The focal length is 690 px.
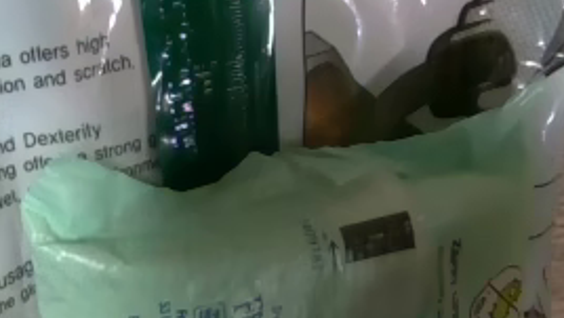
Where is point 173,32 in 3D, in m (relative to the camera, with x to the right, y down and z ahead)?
(-0.015, -0.018, 0.096)

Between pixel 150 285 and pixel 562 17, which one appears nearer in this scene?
pixel 150 285

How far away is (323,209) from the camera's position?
0.095 m

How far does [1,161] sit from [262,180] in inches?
1.44

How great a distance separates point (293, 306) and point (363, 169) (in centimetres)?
2.3

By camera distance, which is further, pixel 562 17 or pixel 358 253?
pixel 562 17

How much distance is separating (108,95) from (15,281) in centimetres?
3.0

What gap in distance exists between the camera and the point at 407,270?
100 mm

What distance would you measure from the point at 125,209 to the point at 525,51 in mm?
70

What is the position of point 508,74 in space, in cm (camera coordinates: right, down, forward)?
(3.5, -1.3, 11.9)

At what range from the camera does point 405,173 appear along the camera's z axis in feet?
0.340

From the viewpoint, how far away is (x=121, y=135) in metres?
0.095

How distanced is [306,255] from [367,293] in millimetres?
12

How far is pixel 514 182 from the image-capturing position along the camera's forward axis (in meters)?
0.110

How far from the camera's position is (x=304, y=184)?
0.323 ft

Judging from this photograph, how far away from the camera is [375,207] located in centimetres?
9.8

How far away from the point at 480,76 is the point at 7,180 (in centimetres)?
7.6

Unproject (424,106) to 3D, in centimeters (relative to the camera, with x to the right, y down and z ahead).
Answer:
(2.2, -0.8, 11.5)

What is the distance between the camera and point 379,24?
110 mm

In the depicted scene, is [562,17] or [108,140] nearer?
[108,140]

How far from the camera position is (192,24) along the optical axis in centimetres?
9.7
